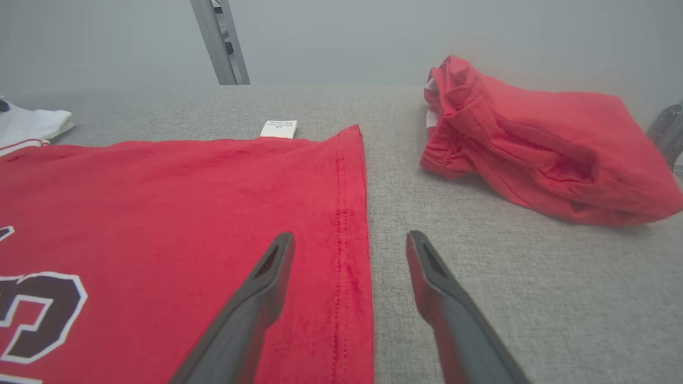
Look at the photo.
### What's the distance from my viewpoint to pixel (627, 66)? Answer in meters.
0.524 m.

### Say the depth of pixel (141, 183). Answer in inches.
7.5 in.

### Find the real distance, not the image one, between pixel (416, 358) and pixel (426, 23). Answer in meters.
0.590 m.

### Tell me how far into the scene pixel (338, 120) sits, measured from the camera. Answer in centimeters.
26.3 cm.

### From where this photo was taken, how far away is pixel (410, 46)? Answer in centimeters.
56.8 cm.

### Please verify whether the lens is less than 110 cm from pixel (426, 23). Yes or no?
Yes.

